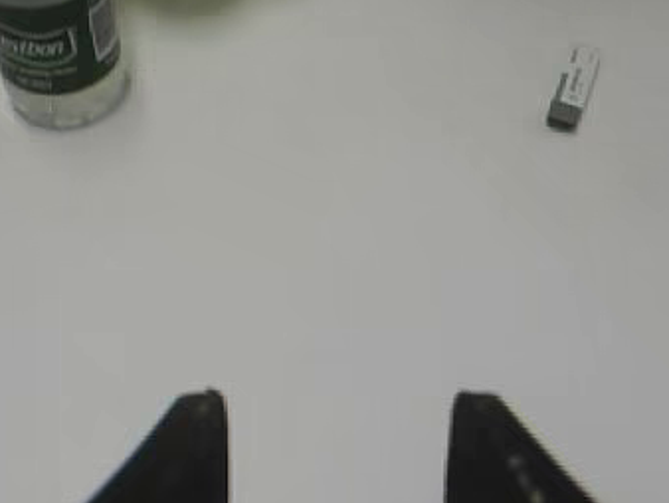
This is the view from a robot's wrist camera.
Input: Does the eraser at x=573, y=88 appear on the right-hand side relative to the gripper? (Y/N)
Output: Y
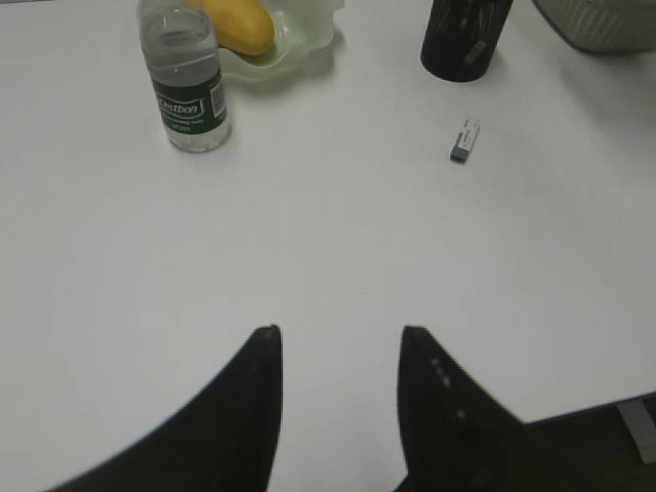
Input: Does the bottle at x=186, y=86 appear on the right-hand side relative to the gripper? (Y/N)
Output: N
